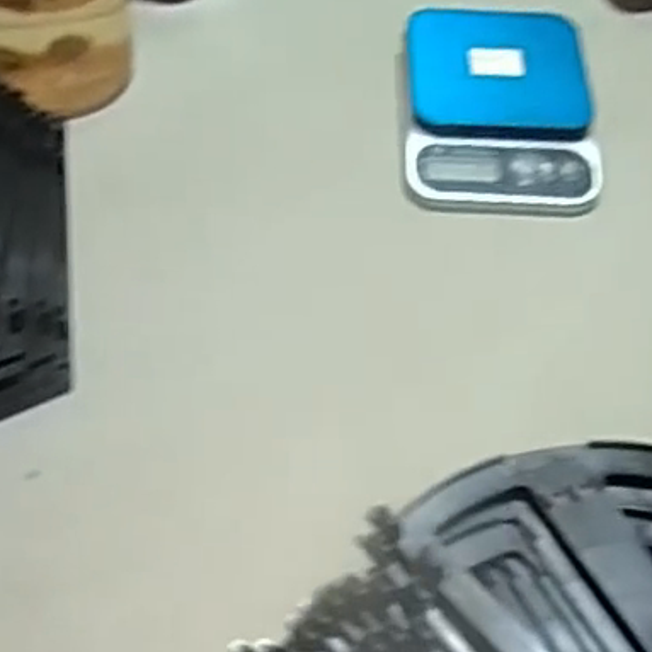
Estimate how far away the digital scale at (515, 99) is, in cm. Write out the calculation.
Edges: (501, 10), (501, 212)
True span ~ 15.8 cm
Apparent span = 212 - 10 = 202 px
Focal length ~ 1040 px
Depth = focal length * true span / apparent span = 1040 * 15.8 / 202 = 81.3 cm
